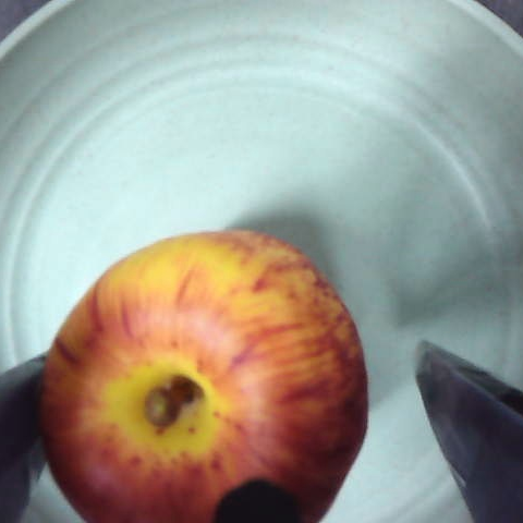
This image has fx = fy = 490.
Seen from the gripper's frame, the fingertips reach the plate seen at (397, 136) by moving 4.3 cm right, 5.4 cm up and 3.0 cm forward.
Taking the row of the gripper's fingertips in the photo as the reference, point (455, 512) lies below it.
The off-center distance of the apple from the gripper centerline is 0.8 cm left.
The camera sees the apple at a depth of 8.6 cm.
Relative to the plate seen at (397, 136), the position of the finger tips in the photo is lower.
